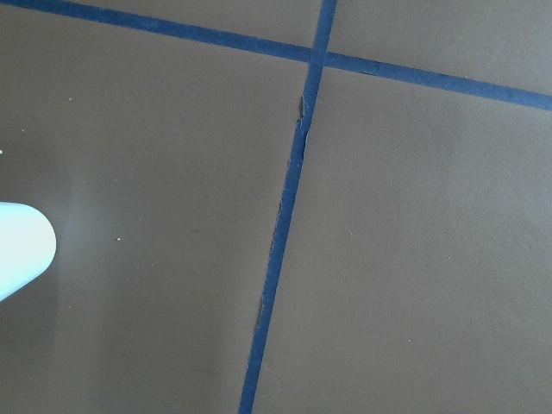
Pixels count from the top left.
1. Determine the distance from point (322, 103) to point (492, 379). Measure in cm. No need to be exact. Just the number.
24
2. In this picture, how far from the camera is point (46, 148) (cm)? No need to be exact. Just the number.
29
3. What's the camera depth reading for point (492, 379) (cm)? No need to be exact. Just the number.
30
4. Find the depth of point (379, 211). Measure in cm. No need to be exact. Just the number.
29
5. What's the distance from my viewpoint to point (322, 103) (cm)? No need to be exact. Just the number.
28
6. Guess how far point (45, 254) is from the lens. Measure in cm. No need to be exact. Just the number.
28
